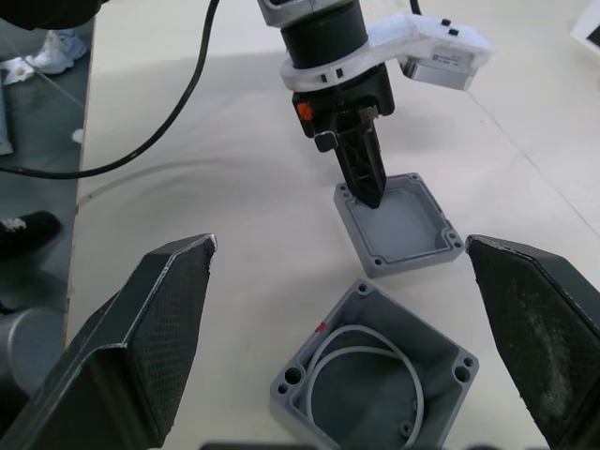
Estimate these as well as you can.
### Depth reading at the box at (375, 388), in cm? A rough figure will do. Say it as you would aloud.
twenty centimetres

### Depth reading at the point at (194, 273), in cm? A rough figure will do. Say it as you would aloud.
nine centimetres

### Depth reading at the point at (148, 148), in cm? A rough figure will do. Say it as you would aloud.
thirty centimetres

### Depth reading at the point at (305, 240), in cm? A rough figure will do. Say it as you would aloud.
twenty-six centimetres

### Depth reading at the point at (306, 72), in cm? A rough figure will do. Say it as you would aloud.
twenty centimetres

